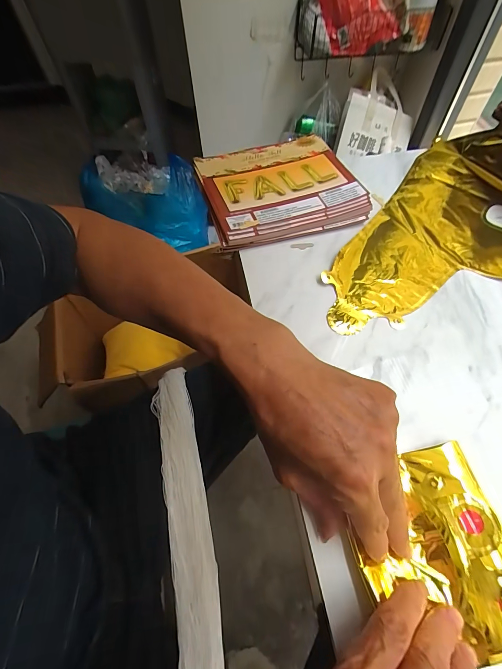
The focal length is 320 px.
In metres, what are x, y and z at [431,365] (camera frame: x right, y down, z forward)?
(0.179, 0.031, 0.307)

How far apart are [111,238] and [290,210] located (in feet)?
0.723

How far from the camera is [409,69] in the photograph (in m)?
0.793

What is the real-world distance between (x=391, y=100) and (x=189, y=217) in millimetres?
633

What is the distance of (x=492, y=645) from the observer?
0.645 ft

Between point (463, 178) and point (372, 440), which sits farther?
point (463, 178)

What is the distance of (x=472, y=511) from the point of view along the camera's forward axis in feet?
0.754

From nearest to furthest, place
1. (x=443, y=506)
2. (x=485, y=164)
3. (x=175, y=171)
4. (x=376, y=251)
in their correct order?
(x=443, y=506), (x=376, y=251), (x=485, y=164), (x=175, y=171)

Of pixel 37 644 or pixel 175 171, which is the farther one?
pixel 175 171

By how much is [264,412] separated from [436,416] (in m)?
0.176

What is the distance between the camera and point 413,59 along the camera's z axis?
0.779m

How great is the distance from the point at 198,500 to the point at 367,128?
92.0cm

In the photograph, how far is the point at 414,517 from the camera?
0.238m

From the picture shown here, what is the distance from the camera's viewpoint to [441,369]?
0.304 meters

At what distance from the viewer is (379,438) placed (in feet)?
0.610

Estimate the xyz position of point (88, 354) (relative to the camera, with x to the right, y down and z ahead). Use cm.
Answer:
(-43.0, 5.4, 86.6)

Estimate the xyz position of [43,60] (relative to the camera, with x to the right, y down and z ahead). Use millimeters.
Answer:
(-919, -1216, 1466)

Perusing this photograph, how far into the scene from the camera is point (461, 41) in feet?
2.177

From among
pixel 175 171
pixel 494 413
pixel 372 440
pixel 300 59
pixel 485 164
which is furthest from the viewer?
pixel 175 171

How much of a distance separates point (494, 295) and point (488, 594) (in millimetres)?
286

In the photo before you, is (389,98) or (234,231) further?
(389,98)

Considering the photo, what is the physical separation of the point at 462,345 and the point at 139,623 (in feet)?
1.511

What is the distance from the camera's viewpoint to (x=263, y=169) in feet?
1.462
